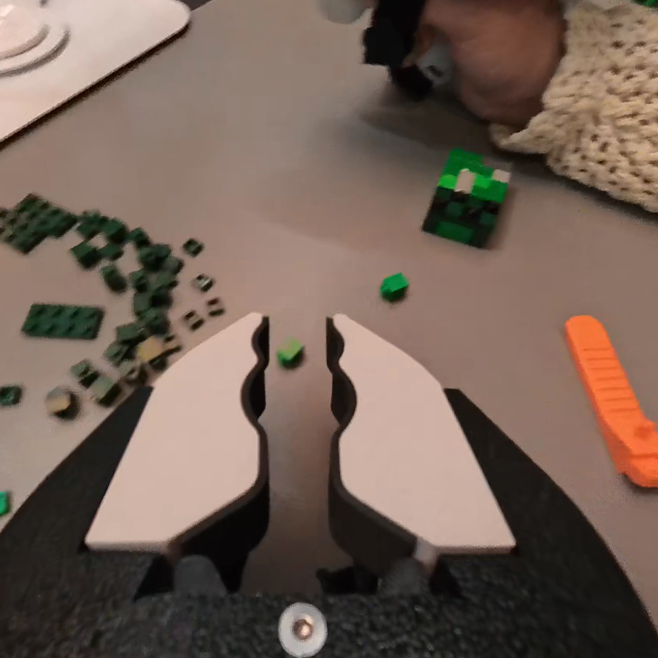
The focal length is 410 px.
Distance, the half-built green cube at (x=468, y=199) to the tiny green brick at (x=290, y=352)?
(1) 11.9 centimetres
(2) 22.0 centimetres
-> (1) 11.9 centimetres
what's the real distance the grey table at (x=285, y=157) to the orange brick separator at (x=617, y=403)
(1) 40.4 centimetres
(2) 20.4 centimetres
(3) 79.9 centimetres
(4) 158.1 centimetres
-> (2) 20.4 centimetres
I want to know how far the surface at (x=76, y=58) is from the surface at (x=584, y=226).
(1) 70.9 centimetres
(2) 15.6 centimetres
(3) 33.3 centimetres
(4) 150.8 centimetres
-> (3) 33.3 centimetres
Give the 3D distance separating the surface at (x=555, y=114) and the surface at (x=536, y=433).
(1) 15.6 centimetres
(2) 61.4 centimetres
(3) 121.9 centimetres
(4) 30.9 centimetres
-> (1) 15.6 centimetres
